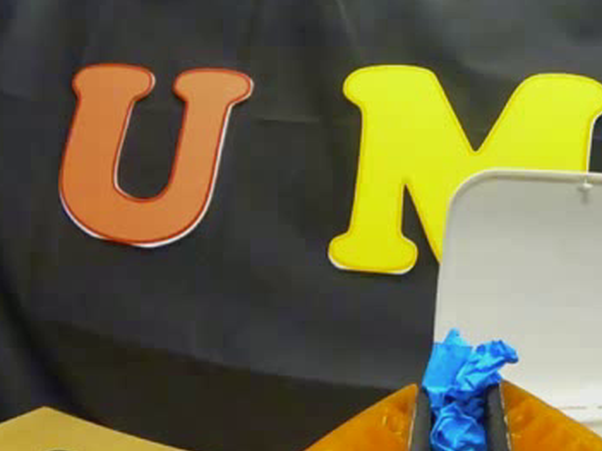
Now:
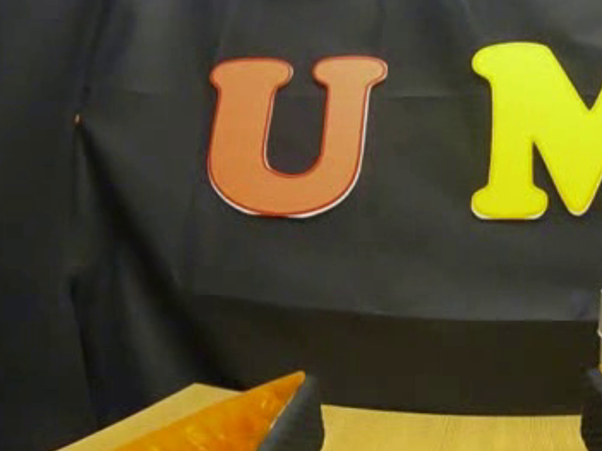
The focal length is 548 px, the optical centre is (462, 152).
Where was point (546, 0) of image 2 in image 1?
[440, 17]
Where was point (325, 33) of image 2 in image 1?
[194, 41]
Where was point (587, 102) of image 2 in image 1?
[473, 140]
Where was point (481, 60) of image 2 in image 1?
[354, 84]
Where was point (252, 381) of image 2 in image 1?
[96, 411]
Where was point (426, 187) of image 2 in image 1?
[280, 226]
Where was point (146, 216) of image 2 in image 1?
[1, 229]
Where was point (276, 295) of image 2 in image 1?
[117, 330]
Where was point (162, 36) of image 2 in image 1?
[35, 34]
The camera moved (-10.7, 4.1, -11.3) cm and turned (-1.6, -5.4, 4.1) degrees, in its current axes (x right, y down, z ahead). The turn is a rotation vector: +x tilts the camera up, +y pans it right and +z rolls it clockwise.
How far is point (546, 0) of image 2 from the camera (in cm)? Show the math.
Same point in image 1: (440, 17)
Lens distortion: too large to triangulate
Depth ~ 80.0 cm
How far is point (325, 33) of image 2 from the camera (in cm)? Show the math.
Same point in image 1: (194, 41)
Lens distortion: too large to triangulate
Depth ~ 83.1 cm
